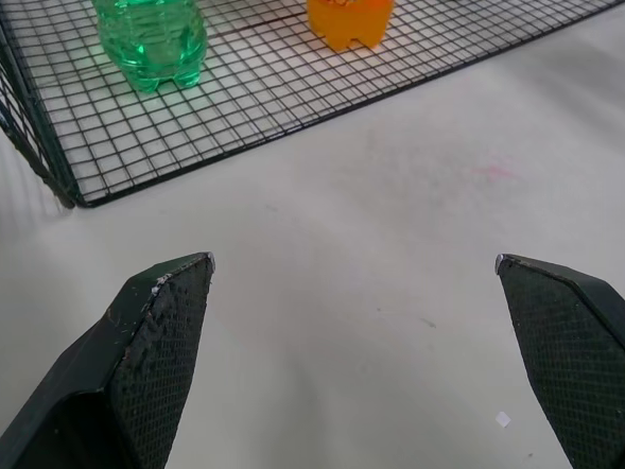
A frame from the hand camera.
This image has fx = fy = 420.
The spot at pixel column 618, row 157 appears at a camera distance of 0.244 metres.
Relative to the spot at pixel column 586, row 360, the spot at pixel column 496, row 209 is further back by 0.147 metres.
By my estimate, the spot at pixel column 257, row 201 is 0.211 metres from the camera.
The vector from the spot at pixel column 331, row 316 to the spot at pixel column 618, row 157 has a length of 0.204 metres.
The estimated depth of the spot at pixel column 331, row 316 from the camera is 0.175 metres.
The estimated depth of the spot at pixel column 238, row 443 from the camera is 0.141 metres.
Between the spot at pixel column 350, row 455 and the spot at pixel column 238, row 443, the distance is 0.039 metres.
From the viewpoint of this photo, the spot at pixel column 350, row 455 is 0.143 metres away.
